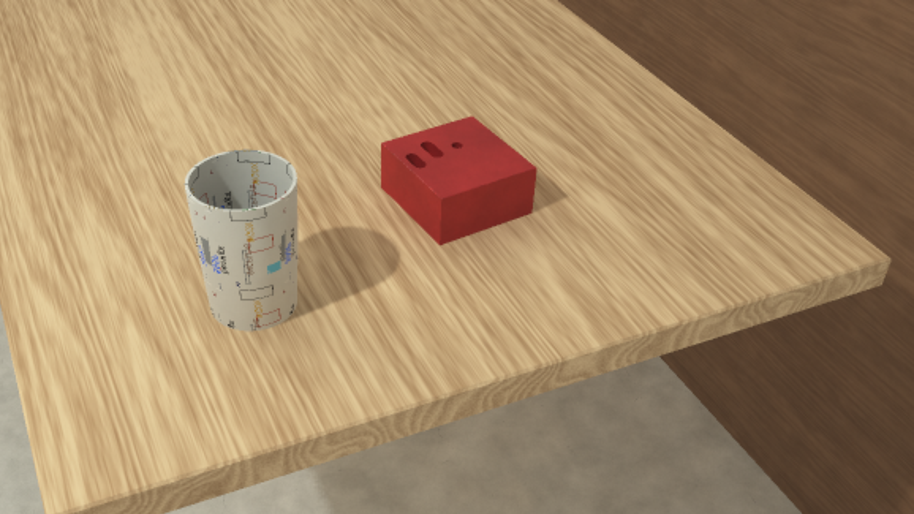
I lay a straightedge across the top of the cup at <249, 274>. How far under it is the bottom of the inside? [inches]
roughly 4.2 inches
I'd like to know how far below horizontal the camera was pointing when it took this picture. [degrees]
roughly 38 degrees
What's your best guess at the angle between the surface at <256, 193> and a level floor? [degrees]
roughly 87 degrees
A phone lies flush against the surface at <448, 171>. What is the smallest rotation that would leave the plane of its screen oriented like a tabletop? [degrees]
roughly 0 degrees
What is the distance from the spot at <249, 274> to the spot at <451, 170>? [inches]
roughly 8.1 inches
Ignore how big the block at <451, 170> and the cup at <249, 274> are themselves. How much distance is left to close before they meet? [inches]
roughly 4.8 inches
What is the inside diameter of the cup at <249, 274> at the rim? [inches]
roughly 2.8 inches
